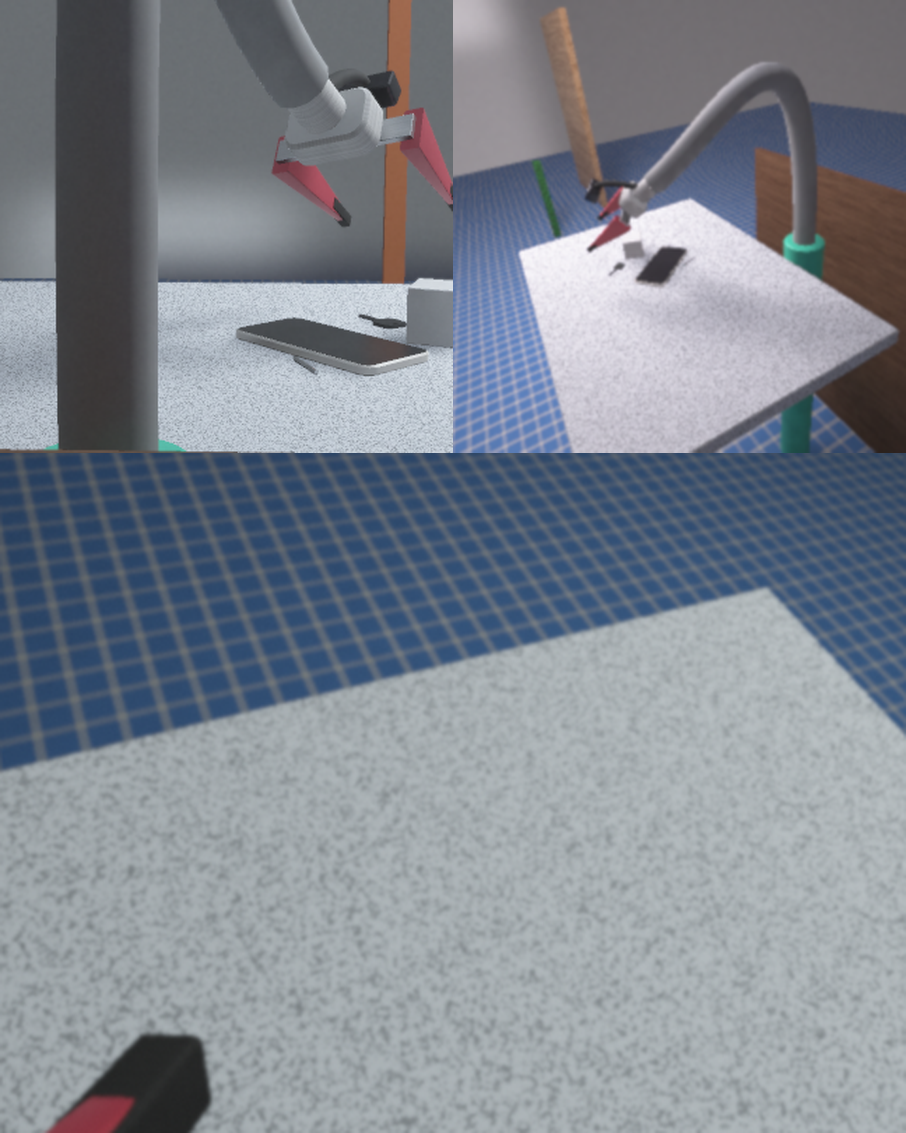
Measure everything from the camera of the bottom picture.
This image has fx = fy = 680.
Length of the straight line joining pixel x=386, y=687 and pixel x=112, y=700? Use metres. 1.110
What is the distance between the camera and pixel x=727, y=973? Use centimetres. 20.7
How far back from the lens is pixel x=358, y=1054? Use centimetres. 19.0
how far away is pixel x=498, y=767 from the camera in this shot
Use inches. 9.7
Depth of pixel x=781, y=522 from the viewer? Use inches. 68.1
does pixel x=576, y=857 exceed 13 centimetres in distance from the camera yes
